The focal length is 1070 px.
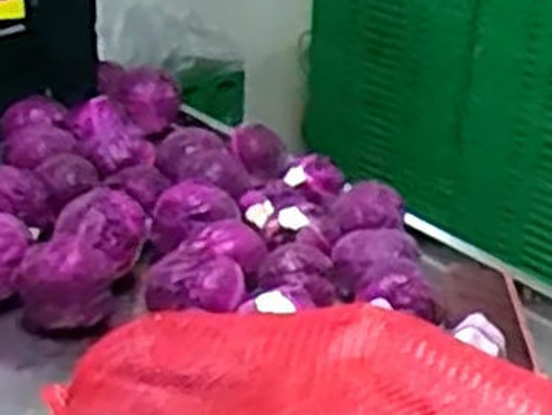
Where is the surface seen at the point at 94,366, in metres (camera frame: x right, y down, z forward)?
(-0.131, 0.115, 0.765)

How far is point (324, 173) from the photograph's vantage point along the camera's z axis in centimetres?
153.8

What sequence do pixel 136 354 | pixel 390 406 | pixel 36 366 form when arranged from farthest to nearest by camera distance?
1. pixel 36 366
2. pixel 136 354
3. pixel 390 406

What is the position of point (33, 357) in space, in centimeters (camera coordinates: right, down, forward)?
(-28.1, 17.3, 122.1)

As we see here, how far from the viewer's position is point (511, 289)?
133.5 cm

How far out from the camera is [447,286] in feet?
4.196

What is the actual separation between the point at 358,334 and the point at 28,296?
1.954 feet

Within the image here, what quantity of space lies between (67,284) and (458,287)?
46.4cm

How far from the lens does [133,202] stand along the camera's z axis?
132.6 centimetres

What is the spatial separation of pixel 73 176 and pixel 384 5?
4.731 feet

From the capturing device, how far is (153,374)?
2.450ft

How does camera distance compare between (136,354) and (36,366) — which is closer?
(136,354)

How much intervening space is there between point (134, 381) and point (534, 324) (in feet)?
2.209

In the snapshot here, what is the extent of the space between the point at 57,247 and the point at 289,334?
55.4 centimetres

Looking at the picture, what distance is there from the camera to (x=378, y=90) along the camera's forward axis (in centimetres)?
283.3

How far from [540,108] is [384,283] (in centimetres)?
133.7

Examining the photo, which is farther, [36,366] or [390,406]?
[36,366]

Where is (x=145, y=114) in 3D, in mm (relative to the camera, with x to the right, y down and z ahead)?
(-209, -148, 1725)

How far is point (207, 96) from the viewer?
9.299 feet

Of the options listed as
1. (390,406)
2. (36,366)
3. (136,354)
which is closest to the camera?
(390,406)

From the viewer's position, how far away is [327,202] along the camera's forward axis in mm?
1485

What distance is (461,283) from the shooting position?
1.300 meters
